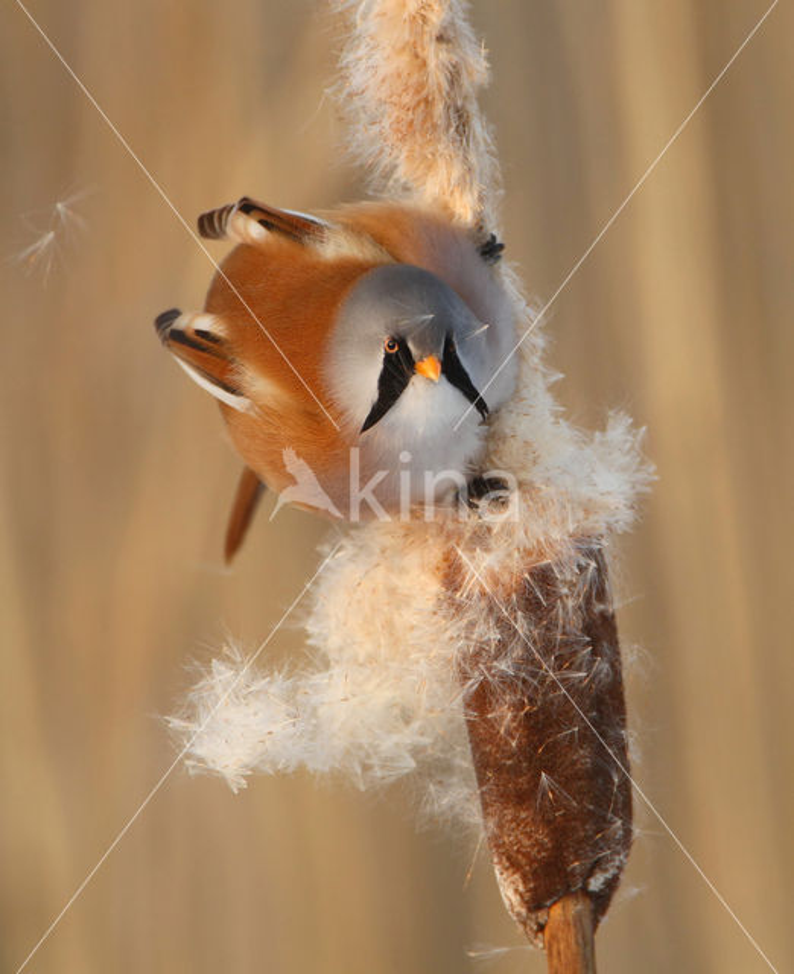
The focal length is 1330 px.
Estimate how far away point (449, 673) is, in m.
0.247
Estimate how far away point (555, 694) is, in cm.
23.8
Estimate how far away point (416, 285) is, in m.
0.221
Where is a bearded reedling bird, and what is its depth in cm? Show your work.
Position in the image: (350, 353)
Opposite edges: (201, 235), (484, 436)
Size in pixels = √((484 − 201)² + (436 − 235)²) = 347 px
True size ≈ 6.2 cm
Distance = focal length × true size ÷ size in pixels = 1330 × 6.2 ÷ 347 = 23.8 cm
